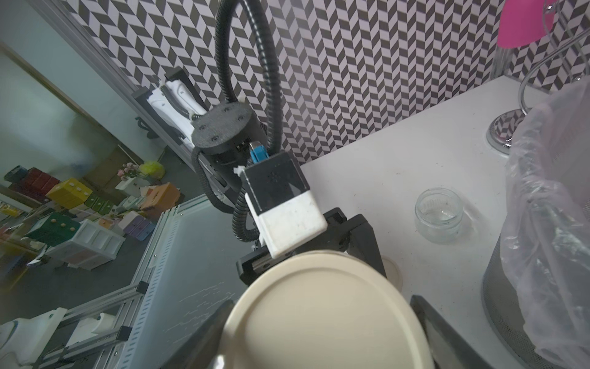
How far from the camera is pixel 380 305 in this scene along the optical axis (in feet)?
0.25

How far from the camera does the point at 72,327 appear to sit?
1.897ft

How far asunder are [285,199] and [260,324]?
0.05 metres

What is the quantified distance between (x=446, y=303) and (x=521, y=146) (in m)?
0.28

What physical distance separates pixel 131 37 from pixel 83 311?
70.0cm

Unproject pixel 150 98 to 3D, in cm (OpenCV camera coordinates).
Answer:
(-26.5, -14.6, 34.3)

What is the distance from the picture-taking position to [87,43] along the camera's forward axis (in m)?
0.45

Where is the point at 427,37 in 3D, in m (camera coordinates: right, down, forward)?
(0.326, -0.397, 0.565)

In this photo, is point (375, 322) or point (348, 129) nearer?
point (375, 322)

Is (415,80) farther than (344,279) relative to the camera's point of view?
Yes

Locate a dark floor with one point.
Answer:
[48,280]

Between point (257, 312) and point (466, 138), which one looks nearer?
point (257, 312)

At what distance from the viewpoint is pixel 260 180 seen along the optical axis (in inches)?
4.12

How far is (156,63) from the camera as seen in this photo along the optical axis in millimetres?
501

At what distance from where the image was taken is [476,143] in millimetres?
523

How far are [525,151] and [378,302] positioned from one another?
0.18m

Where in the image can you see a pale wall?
[48, 95]

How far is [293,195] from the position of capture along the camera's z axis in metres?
0.10

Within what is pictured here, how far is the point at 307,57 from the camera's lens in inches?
21.29
